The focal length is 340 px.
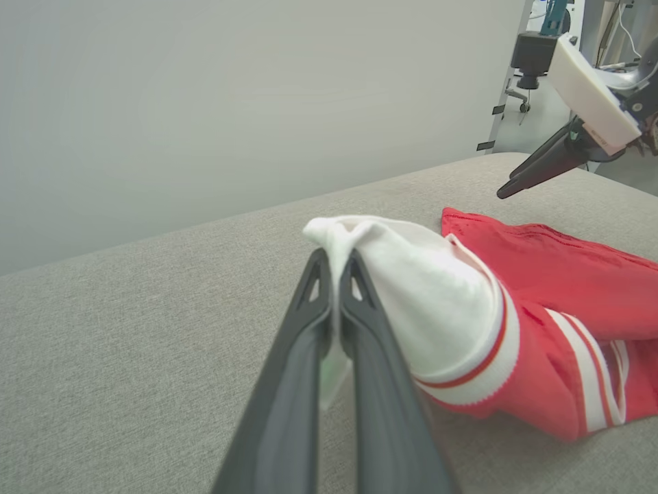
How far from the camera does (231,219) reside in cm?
42.9

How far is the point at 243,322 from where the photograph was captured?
0.271 m

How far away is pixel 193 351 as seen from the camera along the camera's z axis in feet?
0.818

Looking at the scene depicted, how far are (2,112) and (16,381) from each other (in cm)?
41.6

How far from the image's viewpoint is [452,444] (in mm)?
205

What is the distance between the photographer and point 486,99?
0.813m

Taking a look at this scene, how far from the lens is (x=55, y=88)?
0.441 meters

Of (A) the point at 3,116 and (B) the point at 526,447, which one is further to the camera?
(A) the point at 3,116

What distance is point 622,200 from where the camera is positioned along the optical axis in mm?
490

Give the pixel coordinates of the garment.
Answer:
(570, 274)

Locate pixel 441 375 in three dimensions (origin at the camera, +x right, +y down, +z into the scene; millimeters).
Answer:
(40, 46, 122)

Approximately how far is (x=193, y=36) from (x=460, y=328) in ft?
1.832

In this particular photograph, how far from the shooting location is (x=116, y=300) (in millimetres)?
292

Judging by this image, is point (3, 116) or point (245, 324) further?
point (3, 116)

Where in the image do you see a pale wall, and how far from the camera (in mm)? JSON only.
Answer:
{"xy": [157, 103], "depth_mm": 507}

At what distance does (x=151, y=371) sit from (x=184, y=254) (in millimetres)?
145

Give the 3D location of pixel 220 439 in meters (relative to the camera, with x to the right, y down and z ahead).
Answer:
(-0.065, 0.116, 0.201)

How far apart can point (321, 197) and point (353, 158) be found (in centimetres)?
28.7

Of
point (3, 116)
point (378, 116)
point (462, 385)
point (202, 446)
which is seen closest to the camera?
point (462, 385)
